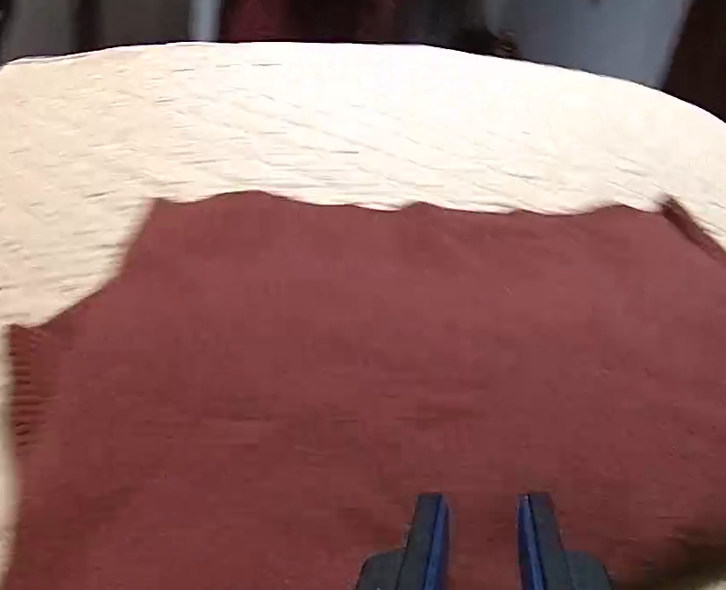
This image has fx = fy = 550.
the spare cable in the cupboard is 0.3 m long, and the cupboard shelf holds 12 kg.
i need the depth for the spot at pixel 665,90
[m] Leave out the unit.
Answer: 2.03
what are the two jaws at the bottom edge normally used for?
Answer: they're used for gripping and picking things up.
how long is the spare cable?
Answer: 0.3 m
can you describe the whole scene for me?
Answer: a reddish-brown piece of fabric is spread out on a pale surface with a curved far edge. two dark gripper fingers with blue inner sides poke in from the bottom. the background is dark and blurry.
Between the spot at pixel 543,59 and the spot at pixel 636,258, which is nearer the lens?
Answer: spot at pixel 636,258
What's the distance from my viewpoint to the point at 398,126 in m? Leave out the unit.
Answer: 0.38
quick check: the spot at pixel 348,153 or the spot at pixel 460,514 closer to cam?
Answer: spot at pixel 460,514
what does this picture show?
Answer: a dark red cloth item lying flat on a light, rounded surface, with a gripper's fingers in front of it.
